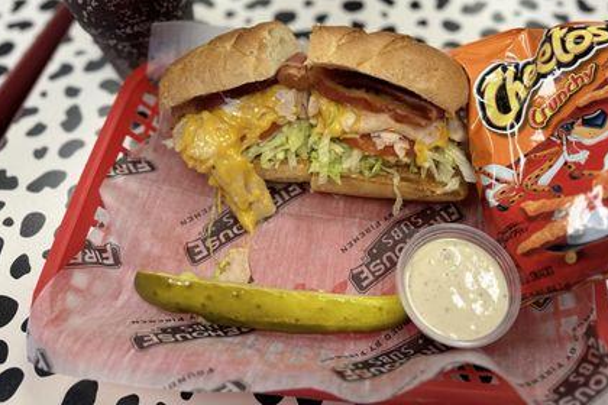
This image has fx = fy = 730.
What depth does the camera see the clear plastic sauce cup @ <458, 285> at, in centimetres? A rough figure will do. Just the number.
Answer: 35
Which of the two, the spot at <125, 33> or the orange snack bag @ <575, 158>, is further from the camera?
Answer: spot at <125, 33>
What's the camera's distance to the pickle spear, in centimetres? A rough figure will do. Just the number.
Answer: 34
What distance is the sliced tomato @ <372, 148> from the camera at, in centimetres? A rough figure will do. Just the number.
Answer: 39
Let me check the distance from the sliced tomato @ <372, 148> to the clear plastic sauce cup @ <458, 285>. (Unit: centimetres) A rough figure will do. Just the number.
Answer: 9
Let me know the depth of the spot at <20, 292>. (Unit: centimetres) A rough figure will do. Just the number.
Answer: 38
